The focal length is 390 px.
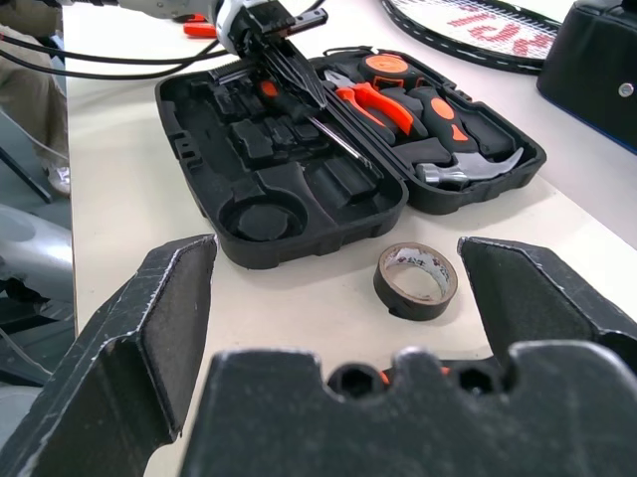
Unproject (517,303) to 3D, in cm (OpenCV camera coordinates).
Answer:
(4.0, 1.3, 7.8)

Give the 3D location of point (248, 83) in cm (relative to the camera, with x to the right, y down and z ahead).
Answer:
(-6.5, -15.1, 38.8)

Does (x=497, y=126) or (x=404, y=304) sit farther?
(x=497, y=126)

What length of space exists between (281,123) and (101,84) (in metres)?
0.216

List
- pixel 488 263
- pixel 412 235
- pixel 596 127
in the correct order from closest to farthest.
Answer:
1. pixel 488 263
2. pixel 412 235
3. pixel 596 127

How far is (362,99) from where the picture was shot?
0.381 metres

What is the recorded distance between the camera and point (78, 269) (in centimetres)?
24.7

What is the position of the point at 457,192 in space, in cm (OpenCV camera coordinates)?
(10.2, -3.2, 28.0)

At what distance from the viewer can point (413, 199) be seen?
0.295 m

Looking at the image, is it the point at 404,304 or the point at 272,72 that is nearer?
the point at 404,304

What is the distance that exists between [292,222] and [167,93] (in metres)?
0.199

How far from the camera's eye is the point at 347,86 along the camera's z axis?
0.389 m

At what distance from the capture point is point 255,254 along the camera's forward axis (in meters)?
0.234

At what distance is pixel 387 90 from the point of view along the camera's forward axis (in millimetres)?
391

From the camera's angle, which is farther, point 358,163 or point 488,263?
point 358,163

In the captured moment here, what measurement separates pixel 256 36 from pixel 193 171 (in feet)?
0.451

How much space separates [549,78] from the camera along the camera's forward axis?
1.501 feet

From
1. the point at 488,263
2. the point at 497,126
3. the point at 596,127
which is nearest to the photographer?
the point at 488,263

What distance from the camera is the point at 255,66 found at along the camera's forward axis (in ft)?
1.259

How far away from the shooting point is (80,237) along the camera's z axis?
0.265 m

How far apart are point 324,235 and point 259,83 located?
212 mm

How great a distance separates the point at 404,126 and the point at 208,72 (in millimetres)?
197

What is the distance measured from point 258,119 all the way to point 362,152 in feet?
0.347
